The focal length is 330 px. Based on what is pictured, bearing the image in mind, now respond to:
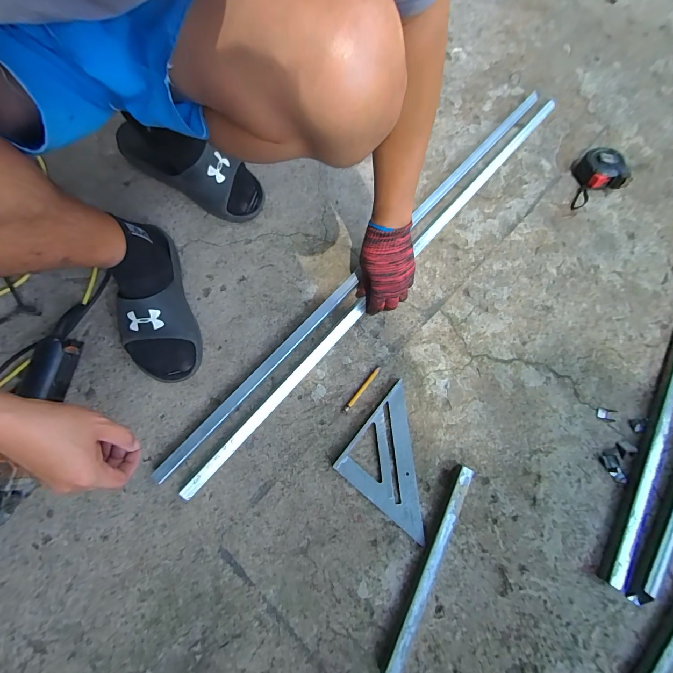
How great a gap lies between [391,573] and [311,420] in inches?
9.79

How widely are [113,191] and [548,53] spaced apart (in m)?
1.016

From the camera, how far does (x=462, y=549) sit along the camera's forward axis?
0.488 meters

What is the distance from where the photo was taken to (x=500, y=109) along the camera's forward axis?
0.711 metres

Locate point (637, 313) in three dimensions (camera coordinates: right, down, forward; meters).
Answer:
(0.556, -0.042, 0.600)

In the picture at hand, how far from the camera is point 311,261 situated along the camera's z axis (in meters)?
0.613

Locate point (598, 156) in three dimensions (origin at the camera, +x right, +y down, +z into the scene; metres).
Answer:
(0.519, -0.357, 0.646)

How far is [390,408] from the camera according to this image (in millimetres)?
536

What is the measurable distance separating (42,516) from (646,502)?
913mm

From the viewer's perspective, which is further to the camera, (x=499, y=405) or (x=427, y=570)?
(x=499, y=405)

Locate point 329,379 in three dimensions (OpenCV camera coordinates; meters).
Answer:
(-0.011, 0.074, 0.554)

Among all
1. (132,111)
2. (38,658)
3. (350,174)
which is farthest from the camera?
(350,174)

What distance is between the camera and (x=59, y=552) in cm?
46.8

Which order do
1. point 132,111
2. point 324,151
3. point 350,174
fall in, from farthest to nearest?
point 350,174, point 132,111, point 324,151

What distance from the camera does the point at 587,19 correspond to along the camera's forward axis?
31.74 inches

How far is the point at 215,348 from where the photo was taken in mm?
562

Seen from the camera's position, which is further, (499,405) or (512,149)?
(512,149)

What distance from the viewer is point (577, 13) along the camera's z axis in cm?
79.9

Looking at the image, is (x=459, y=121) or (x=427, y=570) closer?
(x=427, y=570)

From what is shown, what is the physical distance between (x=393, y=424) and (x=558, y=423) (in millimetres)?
279

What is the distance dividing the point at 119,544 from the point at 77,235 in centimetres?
43.3

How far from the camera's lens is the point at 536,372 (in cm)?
56.8

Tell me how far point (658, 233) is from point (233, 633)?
101.1cm
